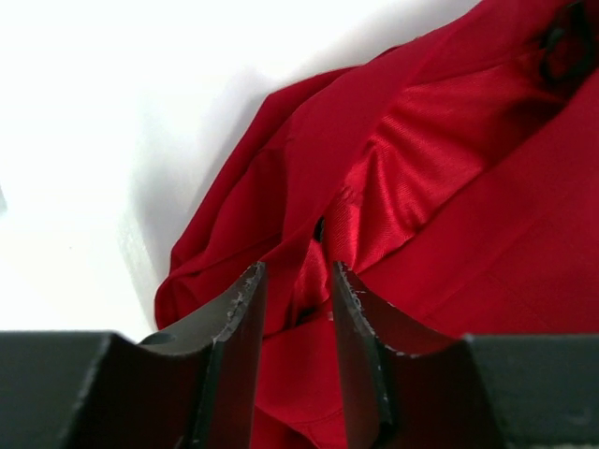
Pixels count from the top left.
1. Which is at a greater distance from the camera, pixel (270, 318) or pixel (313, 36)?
Pixel (313, 36)
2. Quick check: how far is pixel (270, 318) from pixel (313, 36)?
15.5 centimeters
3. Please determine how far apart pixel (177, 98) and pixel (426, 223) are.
14.9 centimeters
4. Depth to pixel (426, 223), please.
19.9 centimeters
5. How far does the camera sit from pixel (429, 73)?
18.1 centimeters
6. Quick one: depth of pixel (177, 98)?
19.2 centimeters
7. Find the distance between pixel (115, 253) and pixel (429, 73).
18.7 centimeters
